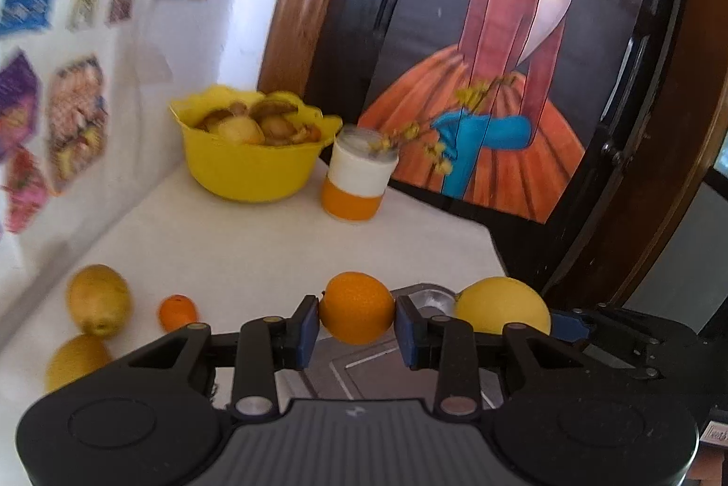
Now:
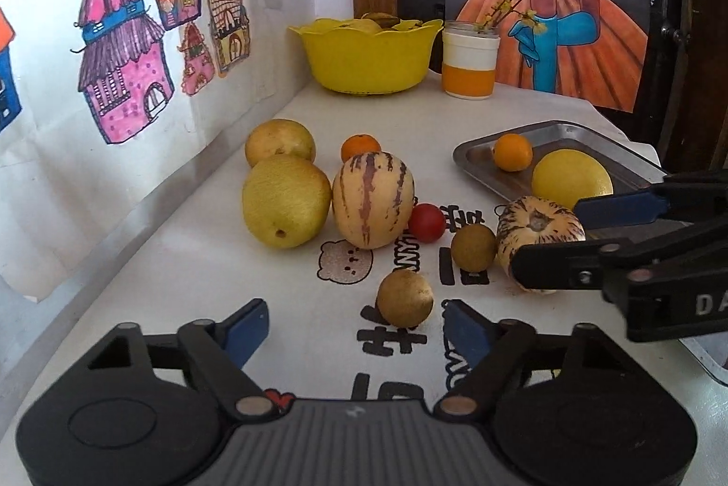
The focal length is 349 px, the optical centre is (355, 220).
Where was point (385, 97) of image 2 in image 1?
[251, 204]
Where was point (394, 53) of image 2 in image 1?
[265, 167]
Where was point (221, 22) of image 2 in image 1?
[64, 129]
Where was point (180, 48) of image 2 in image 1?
[3, 186]
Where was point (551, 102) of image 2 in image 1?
[440, 231]
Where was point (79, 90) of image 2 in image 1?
out of view
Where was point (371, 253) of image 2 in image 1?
hidden
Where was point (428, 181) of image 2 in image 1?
hidden
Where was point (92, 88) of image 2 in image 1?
out of view
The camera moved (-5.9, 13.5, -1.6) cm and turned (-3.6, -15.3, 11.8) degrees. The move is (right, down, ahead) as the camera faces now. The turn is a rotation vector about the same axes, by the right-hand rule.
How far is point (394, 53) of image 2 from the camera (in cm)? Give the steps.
Match in image 1: (265, 167)
Lens distortion: too large to triangulate
Depth by eye ~ 38.9 cm
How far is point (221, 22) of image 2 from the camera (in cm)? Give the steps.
Match in image 1: (64, 129)
Lens distortion: too large to triangulate
Depth by eye ~ 25.9 cm
